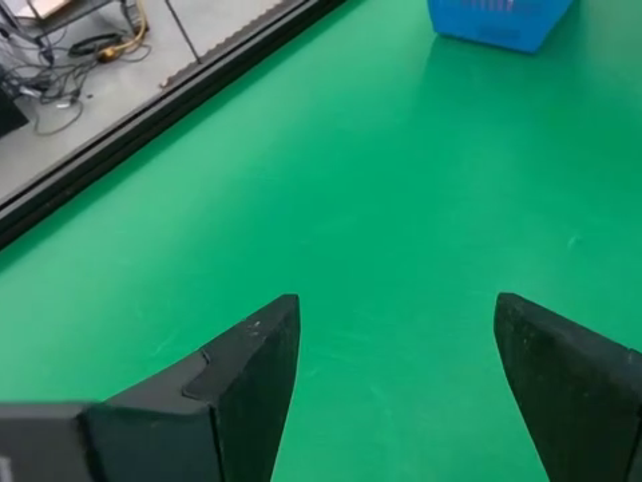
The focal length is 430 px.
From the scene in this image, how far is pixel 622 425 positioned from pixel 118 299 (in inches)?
10.09

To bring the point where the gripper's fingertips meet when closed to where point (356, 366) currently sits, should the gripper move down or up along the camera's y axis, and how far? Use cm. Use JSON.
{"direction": "down", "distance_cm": 4.0}

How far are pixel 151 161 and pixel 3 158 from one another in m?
2.034

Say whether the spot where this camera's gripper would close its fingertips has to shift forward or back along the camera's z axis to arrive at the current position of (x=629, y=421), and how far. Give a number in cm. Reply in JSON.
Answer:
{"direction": "back", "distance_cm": 5.1}

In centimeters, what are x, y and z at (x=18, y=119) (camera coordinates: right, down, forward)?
(-136.2, -54.7, 206.4)

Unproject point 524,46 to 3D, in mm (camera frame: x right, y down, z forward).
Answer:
(158, -151, 322)

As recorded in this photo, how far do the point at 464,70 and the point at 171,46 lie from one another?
230.0 cm

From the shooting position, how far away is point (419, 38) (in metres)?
0.371

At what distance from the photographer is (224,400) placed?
6.3cm

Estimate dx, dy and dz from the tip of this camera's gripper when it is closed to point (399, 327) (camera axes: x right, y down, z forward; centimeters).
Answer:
(2.0, 2.3, 10.5)

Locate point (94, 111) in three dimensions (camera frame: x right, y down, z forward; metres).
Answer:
(-1.014, -0.581, 2.033)

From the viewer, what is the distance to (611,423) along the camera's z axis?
0.061 metres

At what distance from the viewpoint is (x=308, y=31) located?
411mm

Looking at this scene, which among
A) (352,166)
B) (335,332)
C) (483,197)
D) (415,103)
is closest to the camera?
(335,332)

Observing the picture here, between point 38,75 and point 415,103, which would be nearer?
point 415,103

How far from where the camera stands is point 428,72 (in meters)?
0.337

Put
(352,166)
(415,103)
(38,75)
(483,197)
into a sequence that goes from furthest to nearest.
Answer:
(38,75), (415,103), (352,166), (483,197)

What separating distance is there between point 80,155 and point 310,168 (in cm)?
17.1

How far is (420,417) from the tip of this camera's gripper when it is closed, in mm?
100

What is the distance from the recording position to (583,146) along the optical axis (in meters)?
0.261

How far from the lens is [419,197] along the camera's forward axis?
0.860ft

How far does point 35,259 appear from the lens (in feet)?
0.957

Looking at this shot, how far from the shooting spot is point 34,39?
2.329 metres

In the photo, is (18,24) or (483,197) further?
(18,24)

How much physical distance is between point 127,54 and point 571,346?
2.651 metres

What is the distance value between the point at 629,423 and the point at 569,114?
0.917 ft

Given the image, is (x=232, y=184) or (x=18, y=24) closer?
(x=232, y=184)
